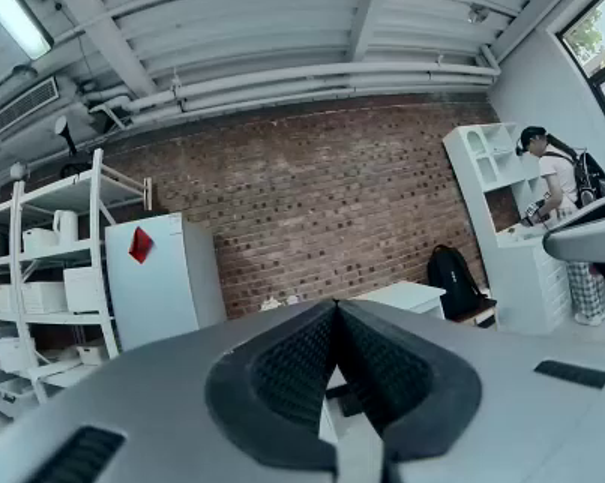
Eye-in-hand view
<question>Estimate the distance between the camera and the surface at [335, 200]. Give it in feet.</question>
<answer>I'd say 6.1 feet.</answer>
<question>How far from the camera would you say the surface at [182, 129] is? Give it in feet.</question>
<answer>Depth: 6.1 feet.</answer>
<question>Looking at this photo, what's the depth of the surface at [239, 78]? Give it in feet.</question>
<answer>Looks like 4.7 feet.</answer>
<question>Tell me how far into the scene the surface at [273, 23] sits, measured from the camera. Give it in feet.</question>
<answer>Roughly 4.2 feet from the viewpoint.</answer>
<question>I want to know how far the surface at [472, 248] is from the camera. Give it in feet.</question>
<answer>It's roughly 6.2 feet from the lens.</answer>
